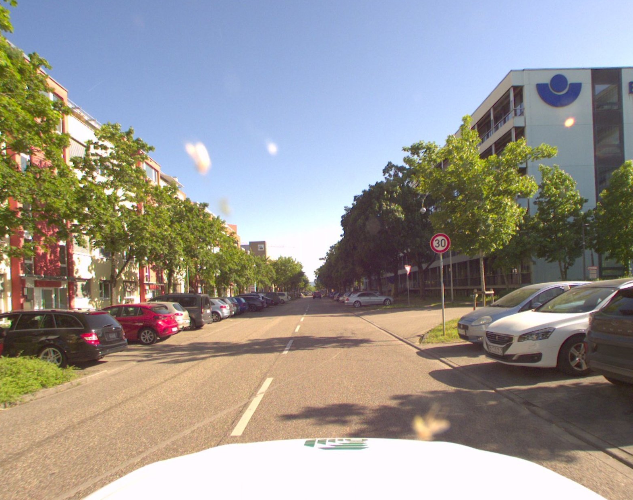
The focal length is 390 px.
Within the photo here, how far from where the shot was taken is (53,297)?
84.4ft

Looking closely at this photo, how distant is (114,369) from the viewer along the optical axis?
912 cm

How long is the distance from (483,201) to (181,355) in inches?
421

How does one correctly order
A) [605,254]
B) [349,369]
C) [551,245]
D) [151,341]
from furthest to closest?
[605,254] → [551,245] → [151,341] → [349,369]

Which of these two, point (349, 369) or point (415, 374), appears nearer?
point (415, 374)

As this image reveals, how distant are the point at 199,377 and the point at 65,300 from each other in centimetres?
2438

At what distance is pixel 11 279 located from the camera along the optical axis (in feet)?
74.4

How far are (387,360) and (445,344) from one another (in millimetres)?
2842

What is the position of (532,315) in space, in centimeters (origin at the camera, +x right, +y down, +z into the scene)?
(392, 117, 685)

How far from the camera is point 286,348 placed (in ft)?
35.8

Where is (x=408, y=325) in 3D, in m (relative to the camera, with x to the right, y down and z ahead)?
(3.94, 3.16, 16.14)

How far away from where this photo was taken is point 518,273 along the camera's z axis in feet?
109

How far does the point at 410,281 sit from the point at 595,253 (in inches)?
1766

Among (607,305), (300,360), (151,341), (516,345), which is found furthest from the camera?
(151,341)

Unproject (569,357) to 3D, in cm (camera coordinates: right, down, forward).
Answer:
(410, 173, 603)

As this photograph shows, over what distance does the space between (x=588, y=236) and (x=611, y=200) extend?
3.71m

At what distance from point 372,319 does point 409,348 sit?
1072 cm

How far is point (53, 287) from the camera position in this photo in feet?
84.5

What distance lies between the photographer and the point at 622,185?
27762mm

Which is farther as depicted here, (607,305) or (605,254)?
(605,254)

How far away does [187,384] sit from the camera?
23.2 feet

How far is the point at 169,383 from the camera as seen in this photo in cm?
720

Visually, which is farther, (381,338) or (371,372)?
(381,338)
